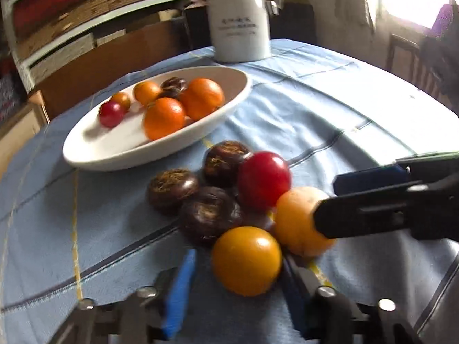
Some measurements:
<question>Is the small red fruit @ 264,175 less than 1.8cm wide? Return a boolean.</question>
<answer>false</answer>
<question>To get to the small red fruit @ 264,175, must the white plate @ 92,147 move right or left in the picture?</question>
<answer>right</answer>
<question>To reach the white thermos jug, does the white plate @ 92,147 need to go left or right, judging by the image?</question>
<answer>right</answer>
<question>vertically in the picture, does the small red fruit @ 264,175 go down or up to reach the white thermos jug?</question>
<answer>up</answer>
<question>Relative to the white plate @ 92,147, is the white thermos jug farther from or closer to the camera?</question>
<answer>farther</answer>
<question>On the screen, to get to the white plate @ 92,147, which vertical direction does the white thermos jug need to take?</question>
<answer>down</answer>
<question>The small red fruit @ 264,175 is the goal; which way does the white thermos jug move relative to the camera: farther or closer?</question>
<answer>closer</answer>
